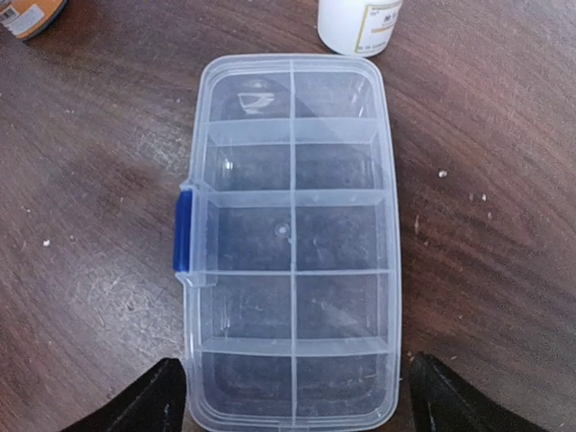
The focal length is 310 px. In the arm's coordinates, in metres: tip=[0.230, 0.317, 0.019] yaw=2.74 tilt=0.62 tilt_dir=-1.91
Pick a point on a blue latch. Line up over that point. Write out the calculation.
Blue latch: pixel (183, 227)
Spot straight below the gripper: (298, 369)
Gap right in the picture ~ -0.033 m
Gap up in the picture ~ 0.049 m
Picture right, in the arm's axes = (cos(yaw), sin(yaw)) = (cos(2.74), sin(2.74)) = (-0.920, 0.391)
Picture up, in the arm's axes = (-sin(yaw), cos(yaw)) = (-0.391, -0.920)
Move = gap right * picture right + gap up * picture up = -0.033 * (-0.920, 0.391) + 0.049 * (-0.391, -0.920) = (0.011, -0.058) m
New position = tip + move = (0.230, 0.317) + (0.011, -0.058) = (0.241, 0.259) m
Length of the move = sqrt(0.011**2 + (-0.058)**2) = 0.059 m
Lined up before the move (within 0.02 m)? 0.059 >= 0.02, so no
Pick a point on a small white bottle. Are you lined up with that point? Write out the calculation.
Small white bottle: pixel (355, 27)
Spot straight below the gripper: (298, 369)
Gap right in the picture ~ 0.026 m
Gap up in the picture ~ 0.127 m
Picture right, in the arm's axes = (cos(yaw), sin(yaw)) = (cos(2.74), sin(2.74)) = (-0.920, 0.391)
Picture up, in the arm's axes = (-sin(yaw), cos(yaw)) = (-0.391, -0.920)
Move = gap right * picture right + gap up * picture up = 0.026 * (-0.920, 0.391) + 0.127 * (-0.391, -0.920) = (-0.074, -0.107) m
New position = tip + move = (0.230, 0.317) + (-0.074, -0.107) = (0.156, 0.210) m
Length of the move = sqrt((-0.074)**2 + (-0.107)**2) = 0.130 m
Lined up (within 0.02 m)? 0.130 >= 0.02, so no
